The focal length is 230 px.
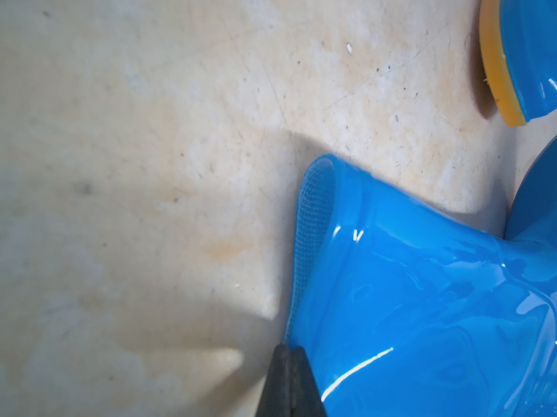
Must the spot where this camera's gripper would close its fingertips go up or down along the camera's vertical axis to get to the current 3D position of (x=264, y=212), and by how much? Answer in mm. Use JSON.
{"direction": "up", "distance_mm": 52}

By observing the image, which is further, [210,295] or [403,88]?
[403,88]

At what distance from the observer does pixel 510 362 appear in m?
0.164

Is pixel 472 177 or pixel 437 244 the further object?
pixel 472 177

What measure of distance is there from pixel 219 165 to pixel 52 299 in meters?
0.056

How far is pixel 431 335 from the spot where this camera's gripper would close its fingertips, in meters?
0.098

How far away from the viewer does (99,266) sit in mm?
64

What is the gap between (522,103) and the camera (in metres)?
0.160

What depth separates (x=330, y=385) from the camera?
0.100 m

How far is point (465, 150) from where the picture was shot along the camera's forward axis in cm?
17.7

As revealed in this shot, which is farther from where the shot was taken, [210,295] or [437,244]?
[437,244]

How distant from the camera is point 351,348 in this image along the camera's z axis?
4.14 inches

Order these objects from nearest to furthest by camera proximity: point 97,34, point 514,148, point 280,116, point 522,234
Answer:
point 97,34
point 280,116
point 522,234
point 514,148

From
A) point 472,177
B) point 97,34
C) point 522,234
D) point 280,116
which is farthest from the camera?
point 522,234

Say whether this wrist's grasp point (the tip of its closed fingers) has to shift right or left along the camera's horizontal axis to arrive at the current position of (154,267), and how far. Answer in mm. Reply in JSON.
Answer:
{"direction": "left", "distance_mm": 38}

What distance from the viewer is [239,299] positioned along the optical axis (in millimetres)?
85

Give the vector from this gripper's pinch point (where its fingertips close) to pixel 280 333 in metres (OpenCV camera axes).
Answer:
(0.000, -0.005, 0.001)

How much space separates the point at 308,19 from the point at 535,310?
0.241 m

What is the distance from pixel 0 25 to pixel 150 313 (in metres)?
0.074

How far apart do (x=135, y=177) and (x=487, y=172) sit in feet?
0.838

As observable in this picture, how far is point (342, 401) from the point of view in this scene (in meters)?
0.103

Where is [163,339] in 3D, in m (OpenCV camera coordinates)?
(-0.036, 0.038, 0.072)

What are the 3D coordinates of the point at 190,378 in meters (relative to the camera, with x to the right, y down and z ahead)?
(-0.029, 0.053, 0.076)

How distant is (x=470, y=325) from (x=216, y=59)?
0.201m

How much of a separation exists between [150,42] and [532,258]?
0.261 m

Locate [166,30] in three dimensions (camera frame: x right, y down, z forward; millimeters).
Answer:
(-34, -50, 72)

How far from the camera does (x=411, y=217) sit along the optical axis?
0.120 meters
